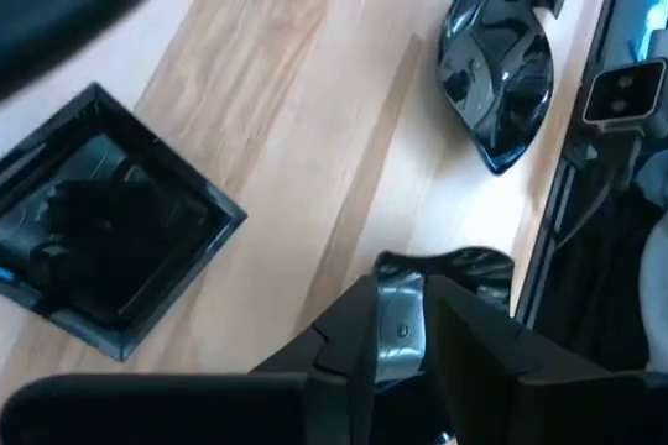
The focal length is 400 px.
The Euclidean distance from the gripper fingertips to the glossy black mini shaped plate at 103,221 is 0.100 metres.
